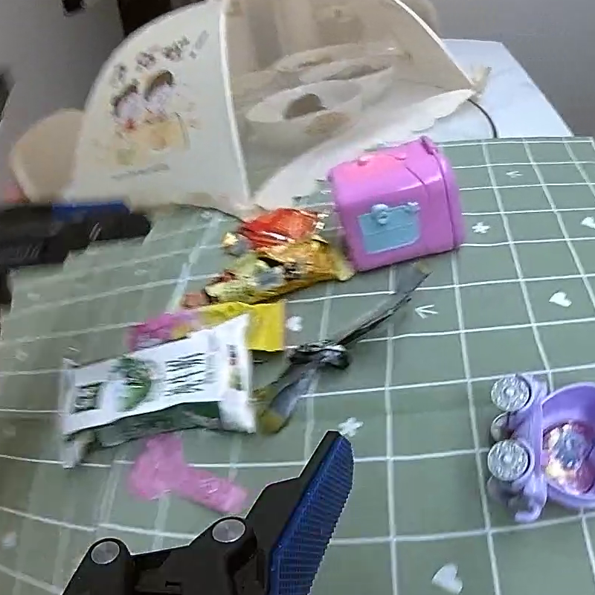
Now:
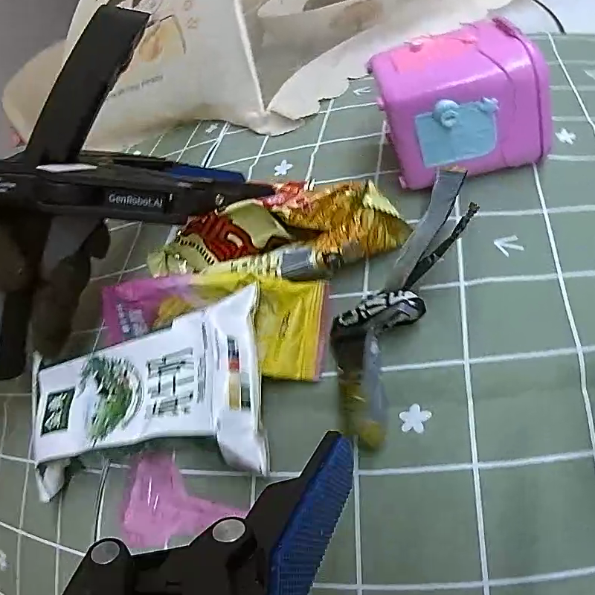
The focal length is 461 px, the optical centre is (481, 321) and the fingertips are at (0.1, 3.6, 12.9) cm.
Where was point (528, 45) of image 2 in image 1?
[443, 163]
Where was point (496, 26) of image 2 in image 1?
[422, 146]
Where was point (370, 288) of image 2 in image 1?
[323, 335]
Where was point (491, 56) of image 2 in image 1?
[414, 172]
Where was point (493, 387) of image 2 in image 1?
[405, 406]
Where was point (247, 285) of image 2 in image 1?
[241, 314]
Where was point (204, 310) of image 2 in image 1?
[211, 328]
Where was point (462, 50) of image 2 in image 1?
[395, 166]
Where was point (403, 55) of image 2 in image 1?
[352, 169]
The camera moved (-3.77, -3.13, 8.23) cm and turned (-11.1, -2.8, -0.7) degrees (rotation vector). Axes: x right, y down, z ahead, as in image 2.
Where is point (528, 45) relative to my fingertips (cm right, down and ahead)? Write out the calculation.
Match in image 1: (443, 163)
Lens distortion: too large to triangulate
Depth by eye ≈ 21.3 cm
Right of the camera ≈ 2.5 cm
Down from the camera ≈ -14.7 cm
Offset = (right, down, depth) − fingertips = (2.5, -14.7, 21.3) − (0.1, 3.6, 12.9) = (2.4, -18.3, 8.4) cm
If I closed now, would that point be between the fingertips? no
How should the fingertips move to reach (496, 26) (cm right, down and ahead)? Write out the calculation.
Match in image 1: (422, 146)
Lens distortion: too large to triangulate
Depth by eye ≈ 22.9 cm
Right of the camera ≈ 0.9 cm
Down from the camera ≈ -17.3 cm
Offset = (right, down, depth) − fingertips = (0.9, -17.3, 22.9) − (0.1, 3.6, 12.9) = (0.8, -20.9, 10.0) cm
If I closed now, would that point be between the fingertips? no
